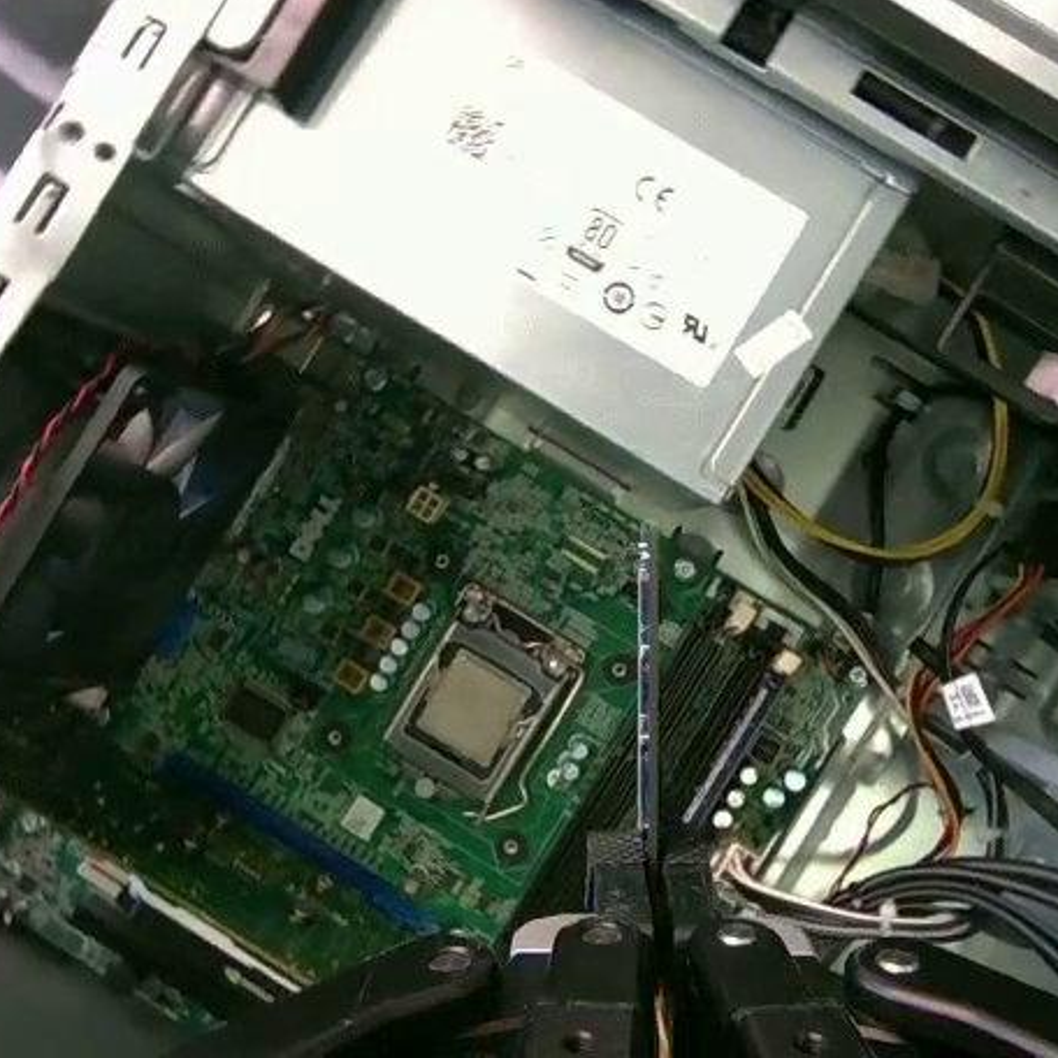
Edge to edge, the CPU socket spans 0.047 metres.
